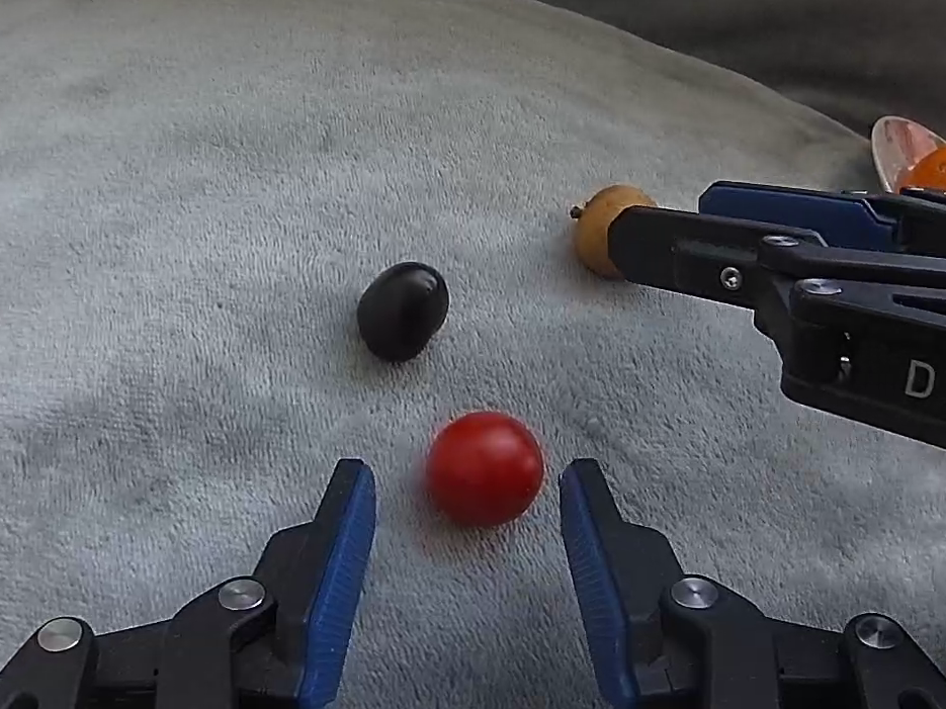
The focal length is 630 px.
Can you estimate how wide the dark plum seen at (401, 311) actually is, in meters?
around 0.019 meters
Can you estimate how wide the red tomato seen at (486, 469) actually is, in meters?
around 0.025 meters
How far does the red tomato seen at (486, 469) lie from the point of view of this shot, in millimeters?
around 121 millimeters
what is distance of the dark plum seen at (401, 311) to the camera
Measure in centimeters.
around 14.1 centimeters
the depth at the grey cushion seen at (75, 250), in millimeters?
around 139 millimeters
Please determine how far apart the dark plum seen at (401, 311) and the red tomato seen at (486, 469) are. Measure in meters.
around 0.042 meters
